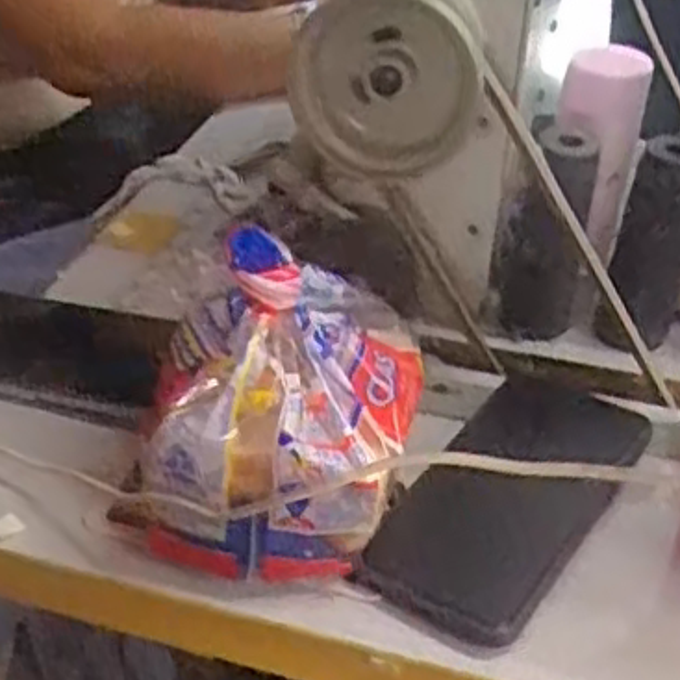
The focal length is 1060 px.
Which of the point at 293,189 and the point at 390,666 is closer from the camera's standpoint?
the point at 390,666

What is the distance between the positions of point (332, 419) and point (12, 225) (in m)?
0.606

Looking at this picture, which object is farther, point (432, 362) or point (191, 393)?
point (432, 362)

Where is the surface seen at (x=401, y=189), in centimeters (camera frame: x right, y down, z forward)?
(3.0, -7.4, 53.1)

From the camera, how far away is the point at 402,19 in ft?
1.599

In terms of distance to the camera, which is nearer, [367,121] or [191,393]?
[191,393]

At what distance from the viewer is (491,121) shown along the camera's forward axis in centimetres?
53.5

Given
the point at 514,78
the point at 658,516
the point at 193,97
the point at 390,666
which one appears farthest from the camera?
the point at 193,97

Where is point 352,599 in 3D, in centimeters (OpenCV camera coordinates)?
(0.6, 11.2, 45.1)

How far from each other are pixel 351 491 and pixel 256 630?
82 millimetres

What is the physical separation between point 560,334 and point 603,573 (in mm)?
169

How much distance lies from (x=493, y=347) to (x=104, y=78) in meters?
0.427

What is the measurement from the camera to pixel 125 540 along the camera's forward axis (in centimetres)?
47.4

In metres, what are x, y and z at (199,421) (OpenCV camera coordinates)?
(-0.058, 0.033, 0.430)

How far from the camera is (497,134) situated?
54.8 cm

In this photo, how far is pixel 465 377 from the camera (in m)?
0.586

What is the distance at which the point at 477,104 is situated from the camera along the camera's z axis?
510mm

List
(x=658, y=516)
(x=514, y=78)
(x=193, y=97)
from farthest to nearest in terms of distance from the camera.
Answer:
(x=193, y=97), (x=514, y=78), (x=658, y=516)

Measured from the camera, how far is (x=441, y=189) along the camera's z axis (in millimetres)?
552

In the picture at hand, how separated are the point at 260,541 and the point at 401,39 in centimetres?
23.6

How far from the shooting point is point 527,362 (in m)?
0.596

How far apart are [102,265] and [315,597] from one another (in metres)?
0.272

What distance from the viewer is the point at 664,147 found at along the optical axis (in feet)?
1.807
